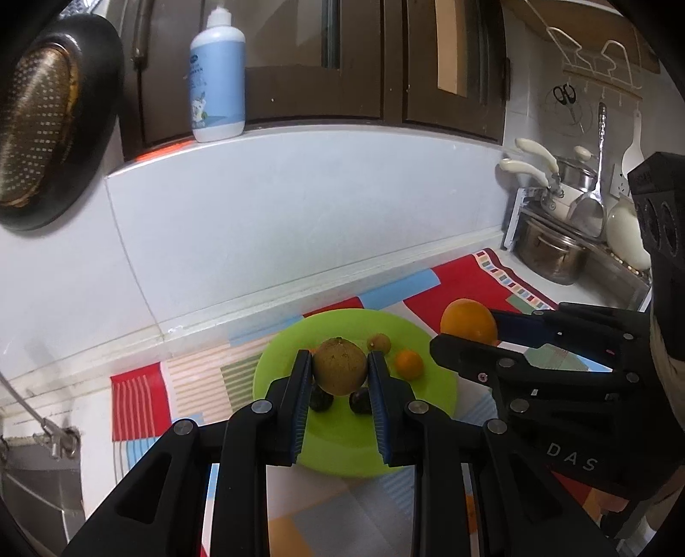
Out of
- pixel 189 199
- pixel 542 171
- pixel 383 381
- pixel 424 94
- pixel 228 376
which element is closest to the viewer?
pixel 383 381

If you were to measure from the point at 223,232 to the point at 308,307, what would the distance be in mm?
154

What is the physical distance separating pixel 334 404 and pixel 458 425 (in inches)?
8.11

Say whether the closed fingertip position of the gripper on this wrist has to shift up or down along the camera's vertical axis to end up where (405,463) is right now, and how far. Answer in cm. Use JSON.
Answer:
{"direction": "down", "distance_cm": 1.7}

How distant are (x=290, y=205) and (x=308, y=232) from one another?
43 millimetres

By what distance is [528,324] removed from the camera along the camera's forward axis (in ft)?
0.39

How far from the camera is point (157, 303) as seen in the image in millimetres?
257

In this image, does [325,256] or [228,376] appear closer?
[228,376]

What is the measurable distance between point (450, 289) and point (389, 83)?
14.07 inches

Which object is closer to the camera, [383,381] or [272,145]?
[383,381]

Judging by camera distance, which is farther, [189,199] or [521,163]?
[521,163]

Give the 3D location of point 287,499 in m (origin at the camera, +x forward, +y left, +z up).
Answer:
(0.176, 0.046, -0.185)

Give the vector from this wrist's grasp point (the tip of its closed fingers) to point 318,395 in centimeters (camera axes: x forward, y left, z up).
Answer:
(11.2, 2.0, -6.7)

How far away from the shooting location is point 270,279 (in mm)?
324

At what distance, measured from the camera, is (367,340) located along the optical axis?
312 millimetres

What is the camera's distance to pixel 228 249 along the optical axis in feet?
0.90

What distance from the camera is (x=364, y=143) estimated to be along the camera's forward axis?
0.28 metres

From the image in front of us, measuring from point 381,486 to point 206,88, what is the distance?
40.7 centimetres

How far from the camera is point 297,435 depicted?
7.4 cm

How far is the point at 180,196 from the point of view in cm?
21.5

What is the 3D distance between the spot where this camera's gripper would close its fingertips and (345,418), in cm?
14.7

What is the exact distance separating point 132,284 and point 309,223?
225 millimetres

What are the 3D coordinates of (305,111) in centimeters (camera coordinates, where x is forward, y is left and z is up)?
(28.8, 4.5, 23.7)

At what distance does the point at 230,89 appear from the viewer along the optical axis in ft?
0.62

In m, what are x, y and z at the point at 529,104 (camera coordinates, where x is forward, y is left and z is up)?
(0.385, -0.457, 0.448)

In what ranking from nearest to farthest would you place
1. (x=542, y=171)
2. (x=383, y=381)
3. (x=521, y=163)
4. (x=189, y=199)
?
1. (x=383, y=381)
2. (x=189, y=199)
3. (x=521, y=163)
4. (x=542, y=171)

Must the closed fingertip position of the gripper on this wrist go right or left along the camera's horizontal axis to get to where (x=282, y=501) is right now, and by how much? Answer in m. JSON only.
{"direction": "left", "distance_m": 0.050}
